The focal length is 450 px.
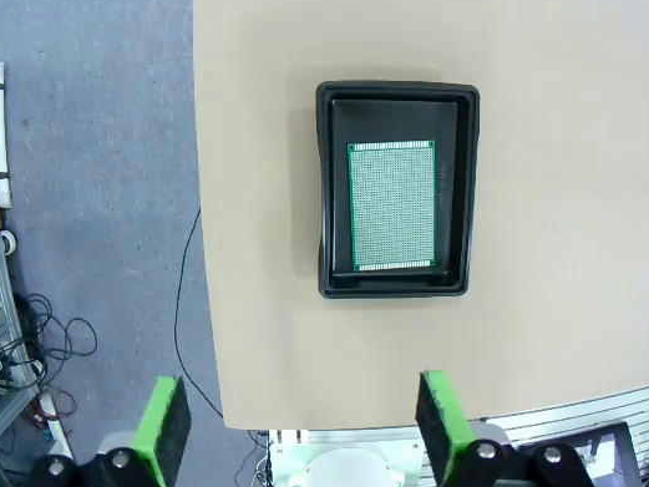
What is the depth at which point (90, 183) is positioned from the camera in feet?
4.043

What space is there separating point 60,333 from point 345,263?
4.544 ft

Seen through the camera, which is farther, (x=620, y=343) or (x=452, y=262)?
(x=620, y=343)

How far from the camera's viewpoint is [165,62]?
113.9cm

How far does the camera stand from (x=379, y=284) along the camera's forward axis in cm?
41.1

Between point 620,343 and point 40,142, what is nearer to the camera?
point 620,343

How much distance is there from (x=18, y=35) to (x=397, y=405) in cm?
149.2

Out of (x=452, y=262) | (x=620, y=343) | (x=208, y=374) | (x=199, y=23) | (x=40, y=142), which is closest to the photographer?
(x=199, y=23)

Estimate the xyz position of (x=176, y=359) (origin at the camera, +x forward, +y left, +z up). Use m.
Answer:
(1.405, 0.491, -0.387)

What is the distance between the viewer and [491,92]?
38.5cm

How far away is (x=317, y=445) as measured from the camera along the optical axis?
2.088 feet

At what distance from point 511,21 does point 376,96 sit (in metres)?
0.161

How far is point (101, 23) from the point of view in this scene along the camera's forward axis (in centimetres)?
109.3

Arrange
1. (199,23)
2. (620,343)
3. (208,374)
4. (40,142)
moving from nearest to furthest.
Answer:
(199,23), (620,343), (40,142), (208,374)

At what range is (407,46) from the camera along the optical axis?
0.373 metres

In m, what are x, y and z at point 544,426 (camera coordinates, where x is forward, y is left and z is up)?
(0.660, -0.380, -0.310)

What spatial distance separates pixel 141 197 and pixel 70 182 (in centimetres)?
25.2

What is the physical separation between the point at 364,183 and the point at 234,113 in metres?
0.132

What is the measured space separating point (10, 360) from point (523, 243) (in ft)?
5.037

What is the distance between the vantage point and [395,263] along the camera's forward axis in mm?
425

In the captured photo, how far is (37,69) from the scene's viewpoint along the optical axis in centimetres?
112.3

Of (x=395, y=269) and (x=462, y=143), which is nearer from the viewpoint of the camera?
(x=462, y=143)

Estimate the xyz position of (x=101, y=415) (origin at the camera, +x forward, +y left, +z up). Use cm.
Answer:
(147.8, 84.5, -65.8)
